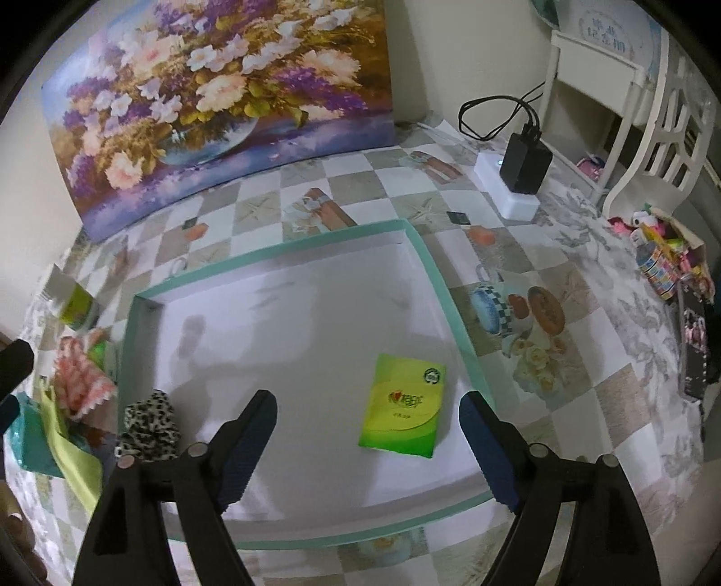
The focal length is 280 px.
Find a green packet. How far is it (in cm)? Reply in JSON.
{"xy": [406, 393], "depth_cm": 16.5}
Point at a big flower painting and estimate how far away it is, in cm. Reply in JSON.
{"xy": [184, 135], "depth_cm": 27.0}
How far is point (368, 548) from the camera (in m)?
0.138
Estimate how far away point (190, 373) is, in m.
0.202
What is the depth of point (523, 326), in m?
0.214
